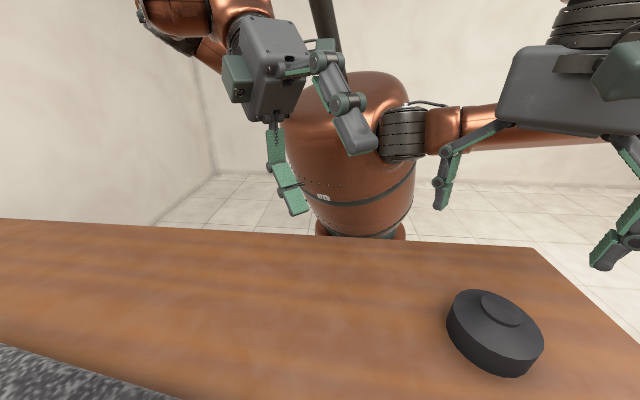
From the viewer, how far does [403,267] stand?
1.312 ft

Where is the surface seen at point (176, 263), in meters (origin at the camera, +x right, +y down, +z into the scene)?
(-0.247, 0.109, 0.404)

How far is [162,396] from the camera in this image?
0.693ft

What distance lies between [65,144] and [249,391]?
1.635 m

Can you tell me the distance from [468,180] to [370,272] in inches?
103.72

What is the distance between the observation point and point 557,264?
1454 mm

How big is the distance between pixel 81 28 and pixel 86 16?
8.4cm

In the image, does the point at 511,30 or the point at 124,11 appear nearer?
the point at 124,11

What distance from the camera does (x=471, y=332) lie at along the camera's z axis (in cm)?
26.3

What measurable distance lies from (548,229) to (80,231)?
101.84 inches

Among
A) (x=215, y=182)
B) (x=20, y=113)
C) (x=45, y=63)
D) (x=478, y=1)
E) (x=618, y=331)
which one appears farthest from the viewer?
(x=215, y=182)

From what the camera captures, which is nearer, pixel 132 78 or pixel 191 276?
pixel 191 276

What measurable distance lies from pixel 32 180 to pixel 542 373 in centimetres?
179.2

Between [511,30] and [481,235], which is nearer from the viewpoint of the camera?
[481,235]

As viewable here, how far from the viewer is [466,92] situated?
2132mm

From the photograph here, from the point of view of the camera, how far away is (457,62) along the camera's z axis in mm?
2030

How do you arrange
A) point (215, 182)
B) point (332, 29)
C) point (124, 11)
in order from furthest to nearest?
point (215, 182) → point (124, 11) → point (332, 29)

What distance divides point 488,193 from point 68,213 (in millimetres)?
3178

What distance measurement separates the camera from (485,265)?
1.331 feet

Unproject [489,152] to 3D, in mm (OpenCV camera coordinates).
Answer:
(1709, -479, 2366)

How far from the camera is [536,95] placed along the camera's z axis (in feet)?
0.645

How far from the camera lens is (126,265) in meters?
0.398

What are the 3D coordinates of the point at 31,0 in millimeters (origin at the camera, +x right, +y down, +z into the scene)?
(-1288, -891, 1047)
